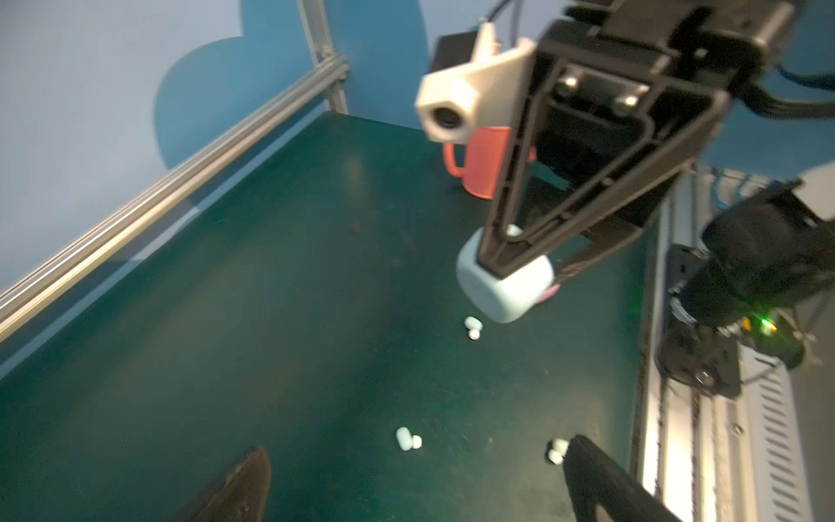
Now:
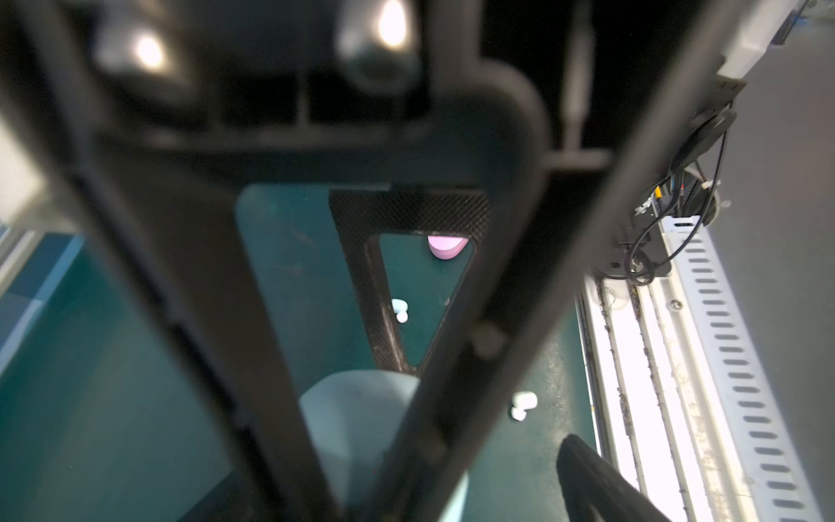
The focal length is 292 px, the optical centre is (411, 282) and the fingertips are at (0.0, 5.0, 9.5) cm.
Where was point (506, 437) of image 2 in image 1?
[536, 473]
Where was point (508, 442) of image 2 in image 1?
[537, 477]
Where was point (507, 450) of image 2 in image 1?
[534, 484]
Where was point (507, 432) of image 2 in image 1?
[539, 467]
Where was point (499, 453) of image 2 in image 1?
[525, 483]
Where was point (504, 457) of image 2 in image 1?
[529, 488]
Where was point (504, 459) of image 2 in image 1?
[529, 490]
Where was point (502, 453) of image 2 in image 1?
[529, 484]
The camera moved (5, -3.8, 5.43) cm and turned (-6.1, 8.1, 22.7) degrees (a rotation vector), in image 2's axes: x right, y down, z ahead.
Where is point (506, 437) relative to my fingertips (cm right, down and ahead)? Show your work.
Match in image 1: (536, 473)
Lens distortion: small
Without the rotation = (536, 473) rotated by (6.1, -8.1, -22.7) degrees = (536, 375)
Disparity in y = 375 - 437 = -62 px
Pixels from centre = 375 - 282 = 93 px
Depth = (focal length * move down - pixels from centre * move ahead) / disparity = (292 * (-3.8) - 93 * 5.43) / (-62) = (-1109.6 - 504.99) / (-62) = -1614.59 / (-62) = 26.0 cm
Right of the camera: about 8.5 cm
Down from the camera: about 12.9 cm
From the fingertips = (right, down, depth) - fingertips = (8.5, 12.9, 26.0) - (0.0, 5.0, 9.5) = (8.5, 7.9, 16.5) cm
Between the fingers? no
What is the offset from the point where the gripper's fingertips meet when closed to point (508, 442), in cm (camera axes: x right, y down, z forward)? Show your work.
Match in image 1: (537, 477)
Lens distortion: small
Without the rotation = (537, 477) rotated by (6.1, -8.1, -22.7) degrees = (538, 378)
Disparity in y = 378 - 442 = -64 px
Pixels from centre = 378 - 282 = 96 px
Depth = (focal length * move down - pixels from centre * move ahead) / disparity = (292 * (-3.8) - 96 * 5.43) / (-64) = (-1109.6 - 521.28) / (-64) = -1630.88 / (-64) = 25.5 cm
Right of the camera: about 8.5 cm
Down from the camera: about 12.9 cm
From the fingertips = (right, down, depth) - fingertips = (8.5, 12.9, 25.5) - (0.0, 5.0, 9.5) = (8.5, 7.9, 16.0) cm
Between the fingers? no
